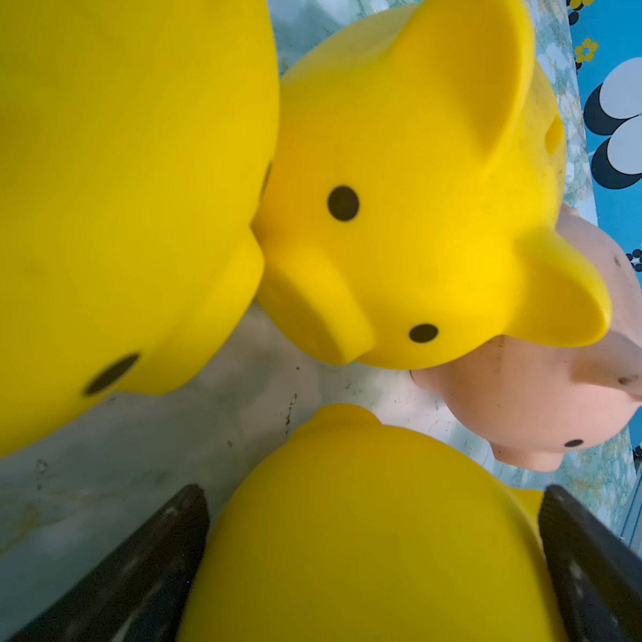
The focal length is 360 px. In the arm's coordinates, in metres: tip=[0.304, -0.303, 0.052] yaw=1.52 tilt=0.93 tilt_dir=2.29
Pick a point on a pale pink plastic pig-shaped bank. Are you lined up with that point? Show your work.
Pale pink plastic pig-shaped bank: pixel (545, 399)
Where the gripper would land if it went straight down: (364, 506)
Offset right in the image: about 0.080 m
Offset up in the image: about 0.021 m
Image right, in the arm's axes = (cos(yaw), sin(yaw)) = (cos(1.52), sin(1.52)) = (0.051, 0.999)
Image up, in the arm's axes = (-sin(yaw), cos(yaw)) = (-0.999, 0.051)
Move = offset right * image right + offset up * image up = 0.080 * (0.051, 0.999) + 0.021 * (-0.999, 0.051) = (-0.017, 0.081) m
New position = tip + move = (0.304, -0.303) + (-0.017, 0.081) = (0.287, -0.222) m
Length of the move = sqrt((-0.017)^2 + 0.081^2) = 0.083 m
Lined up (within 0.02 m)? 0.083 >= 0.02, so no
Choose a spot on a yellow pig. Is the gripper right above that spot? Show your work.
Yellow pig: pixel (420, 259)
Where the gripper would land if it went straight down: (364, 506)
Offset right in the image: about -0.002 m
Offset up in the image: about 0.059 m
Image right, in the arm's axes = (cos(yaw), sin(yaw)) = (cos(1.52), sin(1.52)) = (0.051, 0.999)
Image up, in the arm's axes = (-sin(yaw), cos(yaw)) = (-0.999, 0.051)
Move = offset right * image right + offset up * image up = -0.002 * (0.051, 0.999) + 0.059 * (-0.999, 0.051) = (-0.059, 0.001) m
New position = tip + move = (0.304, -0.303) + (-0.059, 0.001) = (0.245, -0.302) m
Length of the move = sqrt((-0.059)^2 + 0.001^2) = 0.059 m
Lined up (within 0.02 m)? 0.059 >= 0.02, so no
